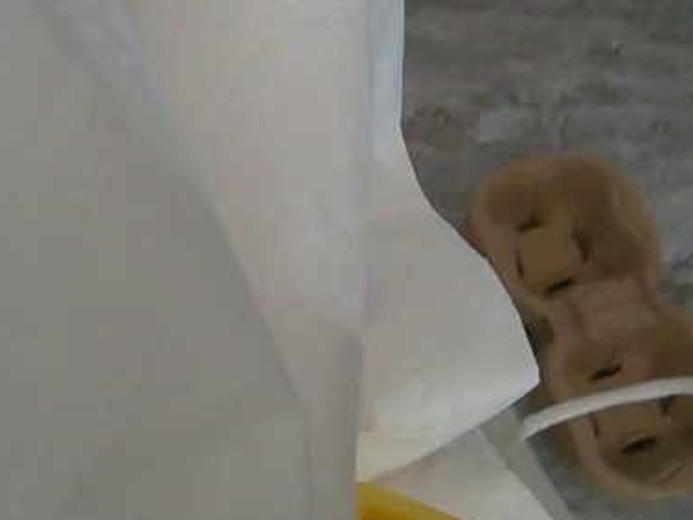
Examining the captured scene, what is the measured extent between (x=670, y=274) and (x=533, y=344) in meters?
0.136

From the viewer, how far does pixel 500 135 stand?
1.871ft

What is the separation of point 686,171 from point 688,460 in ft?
0.792

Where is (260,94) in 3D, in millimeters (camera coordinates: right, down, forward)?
(-11, -21, 91)

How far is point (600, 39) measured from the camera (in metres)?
0.612

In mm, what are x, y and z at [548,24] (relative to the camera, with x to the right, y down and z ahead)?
(168, -197, 617)

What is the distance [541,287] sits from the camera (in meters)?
0.487

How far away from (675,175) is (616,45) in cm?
12.6

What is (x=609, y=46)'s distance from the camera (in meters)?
0.609

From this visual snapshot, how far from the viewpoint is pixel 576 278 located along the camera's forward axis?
0.492m

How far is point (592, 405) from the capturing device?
433 millimetres

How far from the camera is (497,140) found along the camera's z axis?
56.9 cm

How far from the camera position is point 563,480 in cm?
46.6

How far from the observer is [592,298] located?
1.443ft

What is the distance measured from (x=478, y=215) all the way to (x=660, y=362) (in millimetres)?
142

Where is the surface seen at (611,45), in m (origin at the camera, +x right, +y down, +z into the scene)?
(0.217, -0.177, 0.610)

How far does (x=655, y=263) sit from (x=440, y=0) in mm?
302
